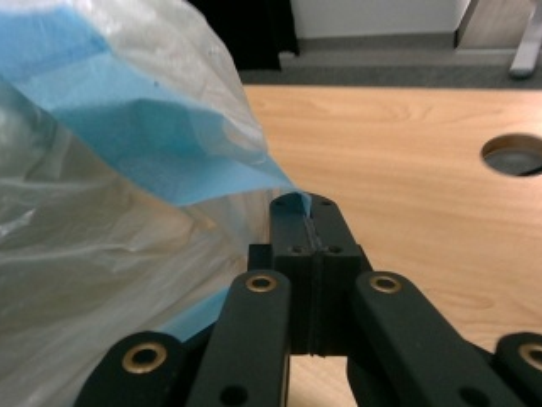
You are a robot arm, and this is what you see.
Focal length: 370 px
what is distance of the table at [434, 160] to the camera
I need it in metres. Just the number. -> 0.295
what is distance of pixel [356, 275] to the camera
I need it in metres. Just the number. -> 0.080
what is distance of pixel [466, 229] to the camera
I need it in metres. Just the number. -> 0.245
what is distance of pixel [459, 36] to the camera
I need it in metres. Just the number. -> 1.520
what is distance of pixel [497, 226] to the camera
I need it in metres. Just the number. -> 0.240
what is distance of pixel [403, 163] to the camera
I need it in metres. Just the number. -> 0.302
